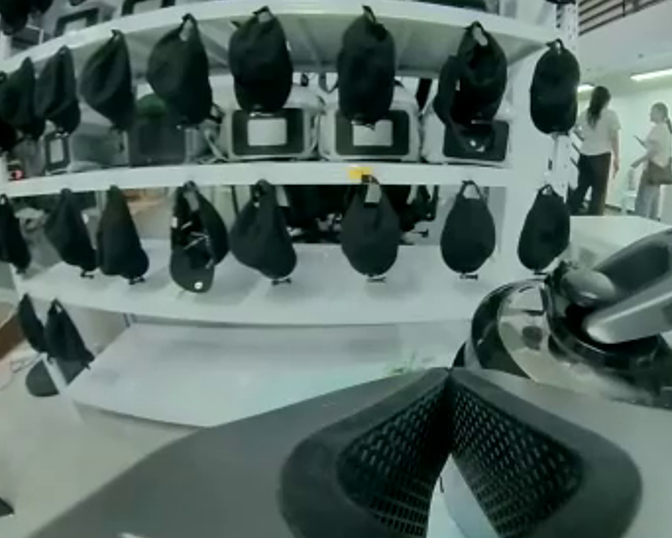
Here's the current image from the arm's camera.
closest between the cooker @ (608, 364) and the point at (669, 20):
The cooker @ (608, 364)
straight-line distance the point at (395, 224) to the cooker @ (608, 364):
579 mm
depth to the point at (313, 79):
1178 mm
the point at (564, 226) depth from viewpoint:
632 mm
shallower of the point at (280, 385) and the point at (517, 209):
The point at (517, 209)
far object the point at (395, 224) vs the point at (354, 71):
The point at (395, 224)
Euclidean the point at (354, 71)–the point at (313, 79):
744 mm
